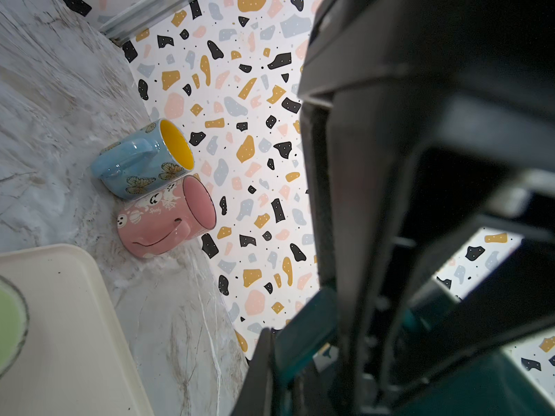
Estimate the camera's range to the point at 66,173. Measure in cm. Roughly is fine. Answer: Approximately 31 centimetres.
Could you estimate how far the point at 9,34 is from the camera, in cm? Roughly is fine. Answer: Approximately 30 centimetres.
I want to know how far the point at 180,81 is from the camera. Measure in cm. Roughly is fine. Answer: Approximately 58 centimetres.
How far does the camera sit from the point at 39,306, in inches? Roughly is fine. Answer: Approximately 9 inches.
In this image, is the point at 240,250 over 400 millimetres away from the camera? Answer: Yes.
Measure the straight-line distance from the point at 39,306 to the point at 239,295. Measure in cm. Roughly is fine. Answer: Approximately 41 centimetres.
